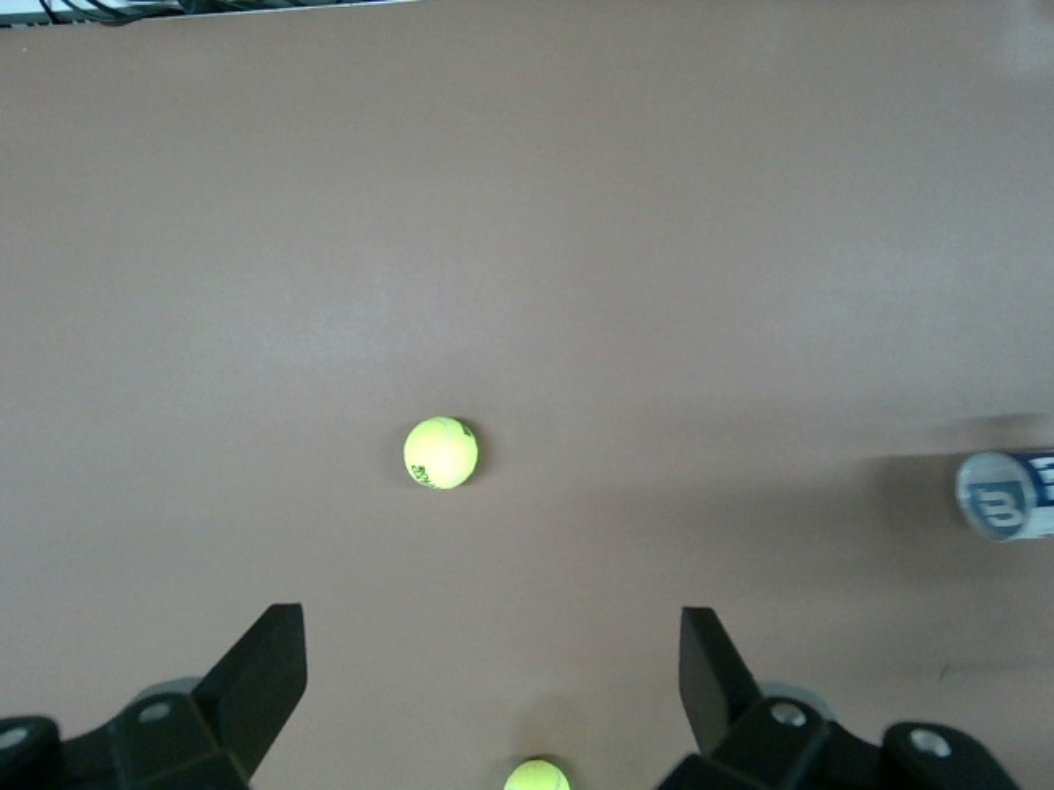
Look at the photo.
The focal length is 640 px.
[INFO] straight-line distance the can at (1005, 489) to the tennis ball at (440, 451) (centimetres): 51.6
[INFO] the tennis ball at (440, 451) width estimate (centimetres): 6.7
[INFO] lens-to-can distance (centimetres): 57.6
